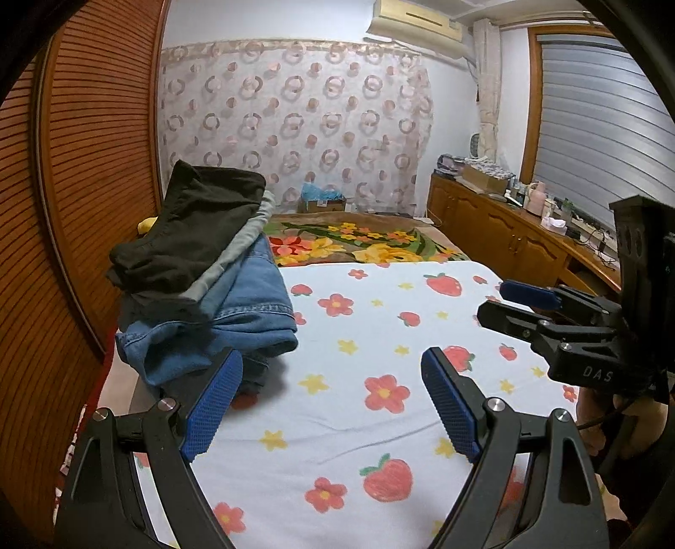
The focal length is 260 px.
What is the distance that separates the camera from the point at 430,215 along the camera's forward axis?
2066 millimetres

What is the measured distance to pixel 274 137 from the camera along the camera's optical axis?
64.67 inches

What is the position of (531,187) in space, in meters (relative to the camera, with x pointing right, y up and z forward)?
(1.323, 0.647, 1.255)

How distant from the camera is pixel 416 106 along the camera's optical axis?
1643 mm

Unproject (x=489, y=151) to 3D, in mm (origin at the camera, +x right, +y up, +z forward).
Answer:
(1244, 1055, 1574)

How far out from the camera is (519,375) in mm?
262

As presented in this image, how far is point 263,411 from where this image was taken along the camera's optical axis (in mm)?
224

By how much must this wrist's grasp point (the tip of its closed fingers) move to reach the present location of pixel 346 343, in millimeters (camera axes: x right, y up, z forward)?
(19, -33, 177)

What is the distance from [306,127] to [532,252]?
169.1cm

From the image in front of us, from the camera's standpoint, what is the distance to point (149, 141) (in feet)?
2.533

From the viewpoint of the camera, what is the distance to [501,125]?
4.822 ft

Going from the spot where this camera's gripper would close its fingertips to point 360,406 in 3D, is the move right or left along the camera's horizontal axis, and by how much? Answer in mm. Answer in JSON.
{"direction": "right", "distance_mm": 29}

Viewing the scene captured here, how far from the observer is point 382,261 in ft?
3.420

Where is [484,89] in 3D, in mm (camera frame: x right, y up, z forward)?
(1268, 1622, 1411)

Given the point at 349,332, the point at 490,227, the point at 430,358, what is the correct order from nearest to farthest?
the point at 430,358 < the point at 349,332 < the point at 490,227

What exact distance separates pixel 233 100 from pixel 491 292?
6.359 ft

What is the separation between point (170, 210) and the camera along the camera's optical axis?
264mm

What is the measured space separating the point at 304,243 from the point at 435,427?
39.04 inches

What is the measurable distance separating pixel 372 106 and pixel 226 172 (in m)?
1.851

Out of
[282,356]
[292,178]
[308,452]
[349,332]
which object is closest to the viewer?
[308,452]

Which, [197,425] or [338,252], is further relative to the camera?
[338,252]

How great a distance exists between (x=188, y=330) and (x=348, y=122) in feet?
6.395

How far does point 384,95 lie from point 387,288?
6.218 ft

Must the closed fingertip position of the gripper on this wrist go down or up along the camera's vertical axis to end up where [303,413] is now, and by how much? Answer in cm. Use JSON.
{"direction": "down", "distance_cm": 8.5}

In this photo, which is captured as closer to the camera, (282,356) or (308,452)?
(308,452)

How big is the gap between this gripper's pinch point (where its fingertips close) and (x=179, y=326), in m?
0.137

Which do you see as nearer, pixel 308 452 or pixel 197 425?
pixel 197 425
